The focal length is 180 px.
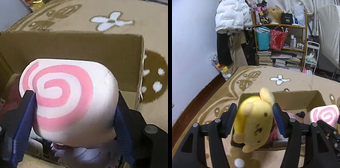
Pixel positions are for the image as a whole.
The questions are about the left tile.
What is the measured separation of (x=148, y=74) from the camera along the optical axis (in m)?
0.287

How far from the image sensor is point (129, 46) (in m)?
0.198

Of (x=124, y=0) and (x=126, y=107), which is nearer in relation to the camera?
(x=126, y=107)

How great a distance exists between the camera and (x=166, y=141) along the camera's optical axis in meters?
0.072

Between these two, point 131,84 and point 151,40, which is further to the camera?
point 151,40

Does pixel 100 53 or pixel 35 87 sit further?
pixel 100 53

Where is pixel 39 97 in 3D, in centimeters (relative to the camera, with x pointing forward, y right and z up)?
(11.3, -2.8, -0.9)

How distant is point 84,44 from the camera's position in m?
0.217

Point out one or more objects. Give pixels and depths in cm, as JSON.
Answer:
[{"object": "pink-swirl plush", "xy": [67, 97], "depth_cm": 10.6}]

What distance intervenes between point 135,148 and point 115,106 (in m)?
0.032

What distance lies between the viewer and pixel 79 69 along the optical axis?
11.1 centimetres

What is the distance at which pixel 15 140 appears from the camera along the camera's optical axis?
7.4cm

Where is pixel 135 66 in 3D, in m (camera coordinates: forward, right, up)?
(0.220, 0.064, 0.021)

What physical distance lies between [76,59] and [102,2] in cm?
33.0

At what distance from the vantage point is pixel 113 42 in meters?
0.201

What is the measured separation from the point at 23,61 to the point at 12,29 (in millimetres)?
293

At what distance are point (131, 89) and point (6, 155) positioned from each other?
8.70 inches

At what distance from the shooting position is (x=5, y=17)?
1.182 metres
